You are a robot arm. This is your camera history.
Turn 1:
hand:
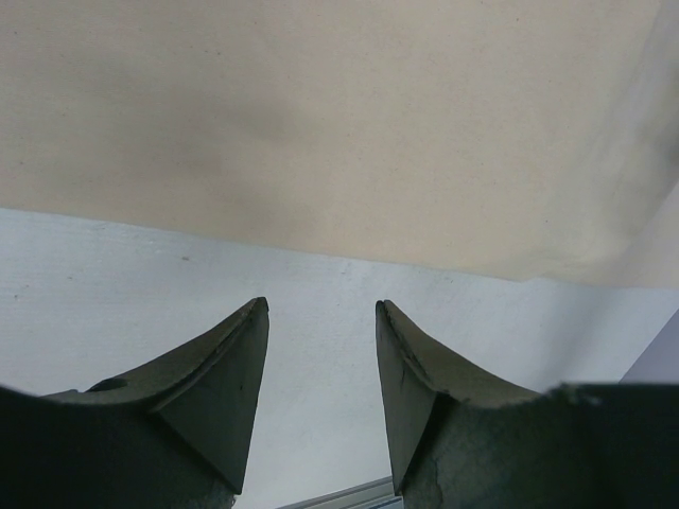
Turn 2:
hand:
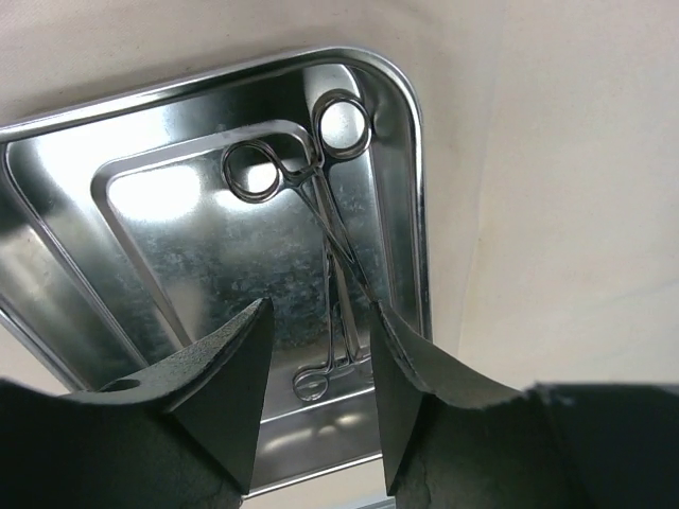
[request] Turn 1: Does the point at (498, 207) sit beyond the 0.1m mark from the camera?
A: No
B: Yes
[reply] B
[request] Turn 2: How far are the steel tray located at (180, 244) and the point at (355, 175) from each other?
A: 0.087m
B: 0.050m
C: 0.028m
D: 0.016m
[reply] A
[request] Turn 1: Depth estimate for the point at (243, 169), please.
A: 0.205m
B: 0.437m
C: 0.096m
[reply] A
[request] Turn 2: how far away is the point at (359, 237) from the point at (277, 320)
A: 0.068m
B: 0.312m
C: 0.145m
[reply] A
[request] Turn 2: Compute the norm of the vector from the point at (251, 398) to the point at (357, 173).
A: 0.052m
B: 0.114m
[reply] B
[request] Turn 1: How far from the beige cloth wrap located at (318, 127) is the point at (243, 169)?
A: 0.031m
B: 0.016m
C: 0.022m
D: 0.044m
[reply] D
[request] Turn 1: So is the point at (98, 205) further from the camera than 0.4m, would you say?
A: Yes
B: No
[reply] B
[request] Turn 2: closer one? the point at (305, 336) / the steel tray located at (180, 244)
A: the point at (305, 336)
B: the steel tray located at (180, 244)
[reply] B
